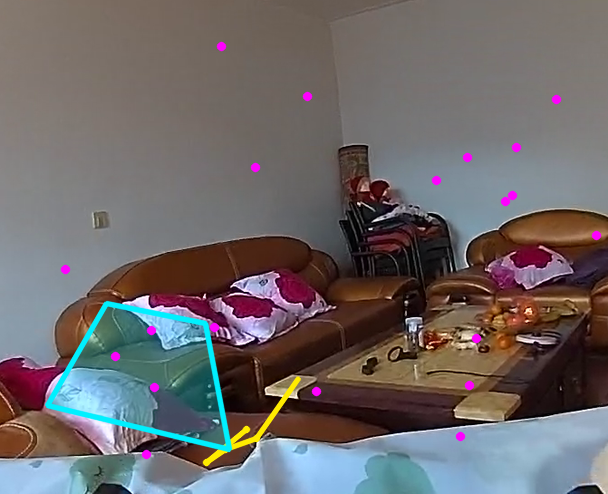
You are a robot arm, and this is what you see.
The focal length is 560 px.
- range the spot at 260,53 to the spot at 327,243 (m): 1.61
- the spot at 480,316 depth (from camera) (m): 2.28
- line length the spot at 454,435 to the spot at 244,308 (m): 2.52
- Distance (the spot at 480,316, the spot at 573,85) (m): 2.53
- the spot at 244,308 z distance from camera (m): 2.77
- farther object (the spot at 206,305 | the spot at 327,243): spot at 327,243
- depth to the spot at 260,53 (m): 4.11
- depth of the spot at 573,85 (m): 3.79
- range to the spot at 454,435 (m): 0.28
